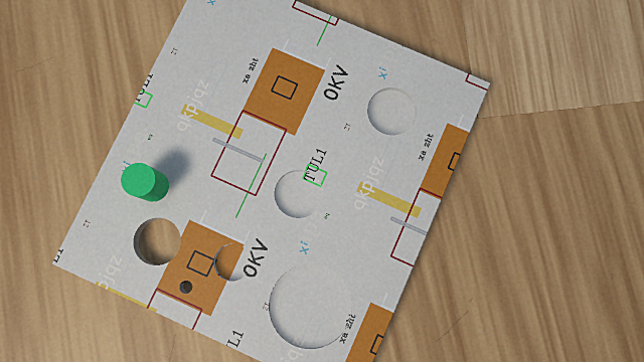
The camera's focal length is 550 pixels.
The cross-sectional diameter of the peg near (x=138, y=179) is 2 cm.
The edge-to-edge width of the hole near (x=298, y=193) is 3 cm.
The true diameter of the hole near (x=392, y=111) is 3 cm.
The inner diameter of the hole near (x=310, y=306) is 5 cm.
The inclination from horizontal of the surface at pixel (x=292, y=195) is 0°.
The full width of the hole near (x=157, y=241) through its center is 3 cm.
